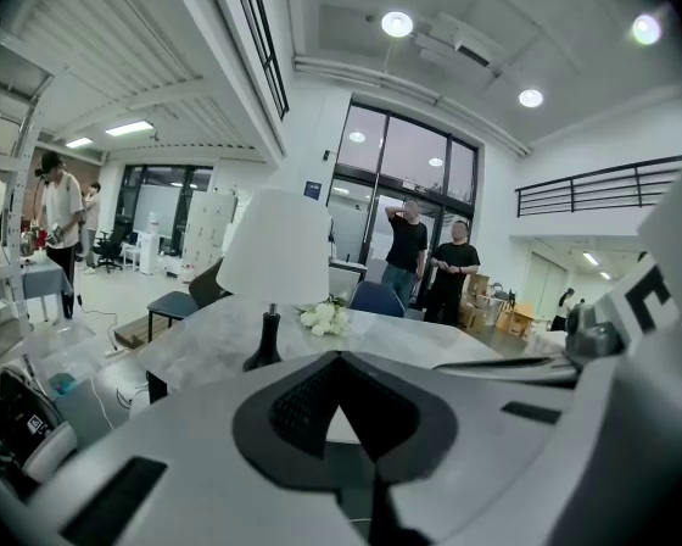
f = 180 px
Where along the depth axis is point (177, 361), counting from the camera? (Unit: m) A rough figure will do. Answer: approx. 0.29 m
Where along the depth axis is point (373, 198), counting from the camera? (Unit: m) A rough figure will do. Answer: approx. 3.65 m
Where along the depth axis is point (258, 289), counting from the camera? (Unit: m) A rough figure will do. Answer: approx. 0.26 m
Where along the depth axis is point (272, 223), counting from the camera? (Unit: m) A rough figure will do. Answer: approx. 0.26 m
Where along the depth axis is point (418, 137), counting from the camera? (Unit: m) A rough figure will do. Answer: approx. 3.63 m
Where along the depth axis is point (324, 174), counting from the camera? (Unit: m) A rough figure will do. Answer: approx. 3.26 m
